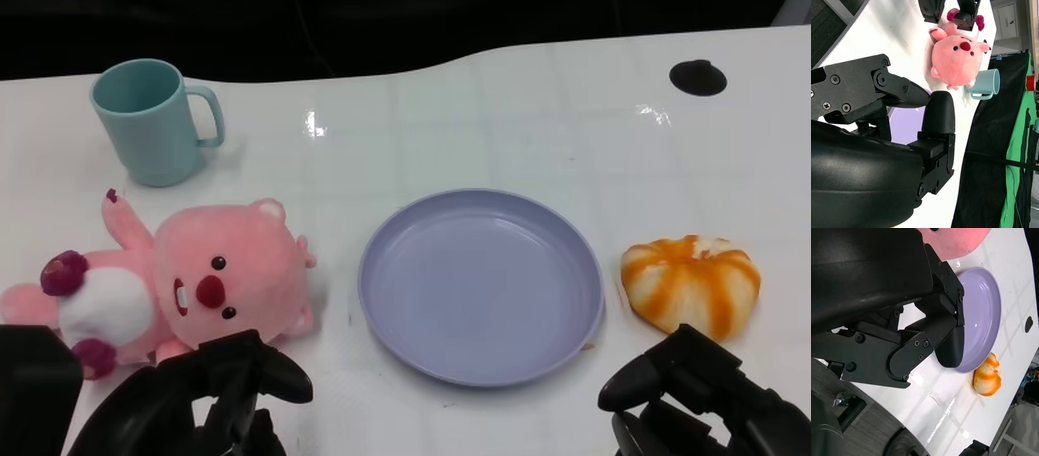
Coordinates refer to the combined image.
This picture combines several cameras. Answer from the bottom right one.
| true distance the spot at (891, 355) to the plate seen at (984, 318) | 0.36 metres |
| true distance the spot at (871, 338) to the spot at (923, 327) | 0.04 metres |
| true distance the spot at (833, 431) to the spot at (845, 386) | 0.60 metres |
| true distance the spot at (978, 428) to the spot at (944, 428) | 0.18 metres |
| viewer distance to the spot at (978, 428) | 0.54 metres |
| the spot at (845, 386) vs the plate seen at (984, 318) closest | the plate seen at (984, 318) |
